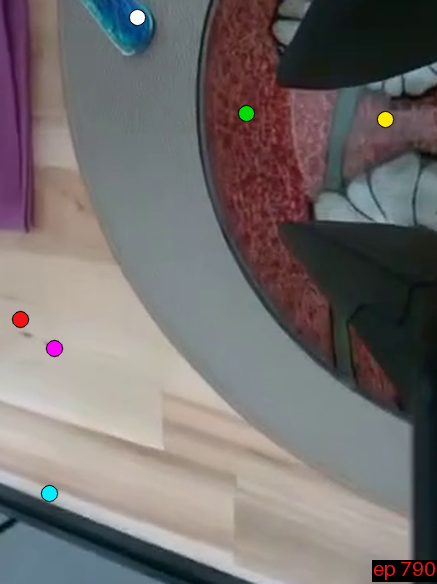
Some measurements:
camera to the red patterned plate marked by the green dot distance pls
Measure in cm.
17.6 centimetres.
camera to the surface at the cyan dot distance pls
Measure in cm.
30.4 centimetres.
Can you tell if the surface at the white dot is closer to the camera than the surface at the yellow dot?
No.
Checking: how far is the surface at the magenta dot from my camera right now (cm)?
27.3 centimetres.
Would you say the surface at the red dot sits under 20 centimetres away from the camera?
No.
